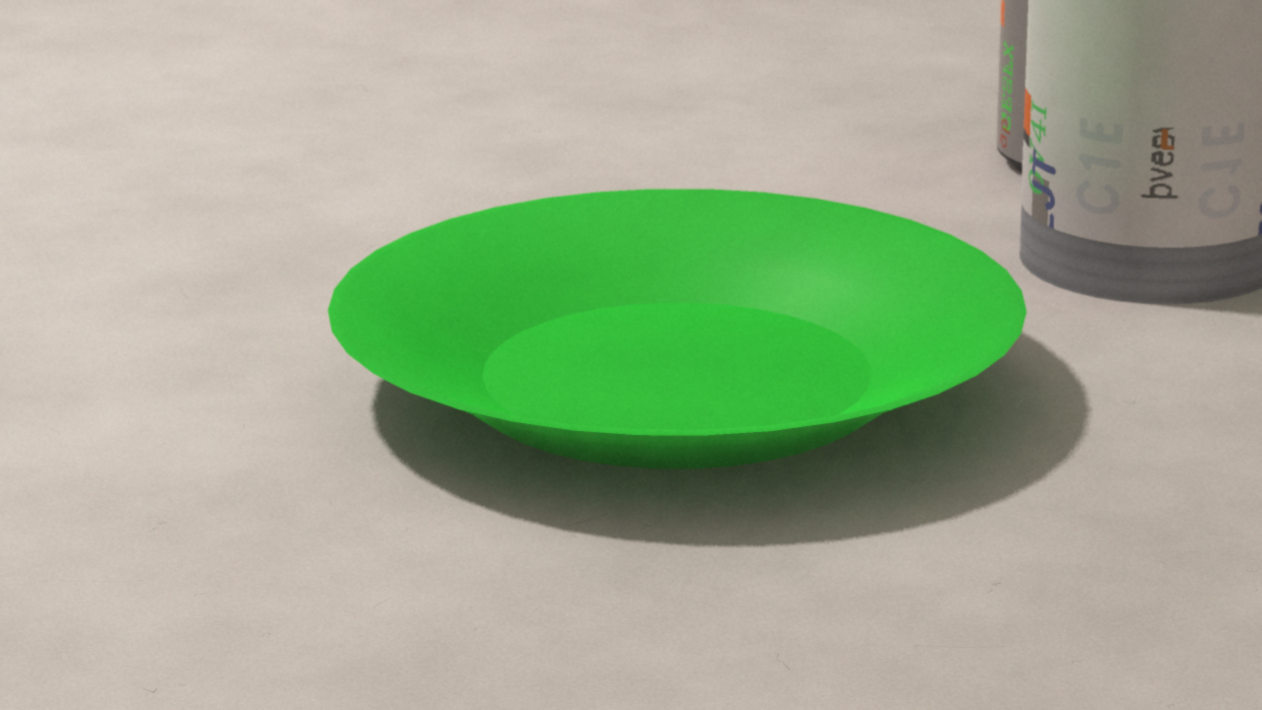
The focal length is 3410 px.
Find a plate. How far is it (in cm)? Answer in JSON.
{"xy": [676, 320], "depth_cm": 82.9}
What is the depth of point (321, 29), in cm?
108.4
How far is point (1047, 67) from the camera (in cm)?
84.6
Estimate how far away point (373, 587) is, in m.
0.700
